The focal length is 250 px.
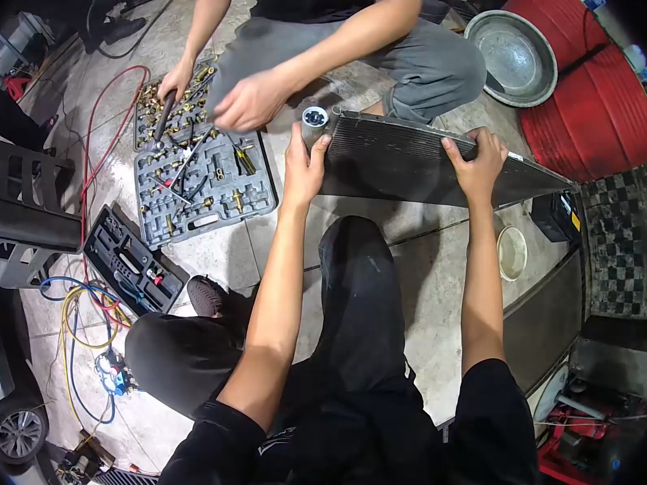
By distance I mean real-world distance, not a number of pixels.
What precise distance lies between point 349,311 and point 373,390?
0.156 meters

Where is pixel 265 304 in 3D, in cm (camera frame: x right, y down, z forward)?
(-8.5, 9.1, 34.9)

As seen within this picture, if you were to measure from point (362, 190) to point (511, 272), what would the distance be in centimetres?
61.5

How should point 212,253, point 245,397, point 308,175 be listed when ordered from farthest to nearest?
point 212,253
point 308,175
point 245,397

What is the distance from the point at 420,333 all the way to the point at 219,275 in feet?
2.268

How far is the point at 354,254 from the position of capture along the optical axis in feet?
1.618

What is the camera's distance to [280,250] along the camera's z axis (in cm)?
37.1

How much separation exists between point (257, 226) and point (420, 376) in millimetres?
777

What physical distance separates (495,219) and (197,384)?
111.5 centimetres

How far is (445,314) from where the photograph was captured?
0.792m

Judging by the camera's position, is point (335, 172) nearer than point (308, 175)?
No

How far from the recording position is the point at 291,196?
1.245 feet

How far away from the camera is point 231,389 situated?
0.264m

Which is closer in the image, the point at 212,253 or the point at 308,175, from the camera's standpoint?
the point at 308,175

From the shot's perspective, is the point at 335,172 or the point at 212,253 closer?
the point at 335,172

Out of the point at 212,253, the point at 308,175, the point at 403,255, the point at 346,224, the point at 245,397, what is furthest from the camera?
the point at 403,255

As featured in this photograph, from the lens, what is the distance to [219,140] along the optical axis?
2.296 feet

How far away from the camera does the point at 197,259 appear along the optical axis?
27.28 inches

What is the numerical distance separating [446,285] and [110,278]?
1.190 metres

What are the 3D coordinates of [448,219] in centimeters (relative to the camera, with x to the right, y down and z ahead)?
(45.0, -8.3, 81.3)

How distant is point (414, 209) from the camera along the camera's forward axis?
31.54 inches

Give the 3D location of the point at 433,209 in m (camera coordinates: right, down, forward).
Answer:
(0.385, -0.115, 0.806)

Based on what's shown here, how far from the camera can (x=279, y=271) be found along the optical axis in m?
0.365
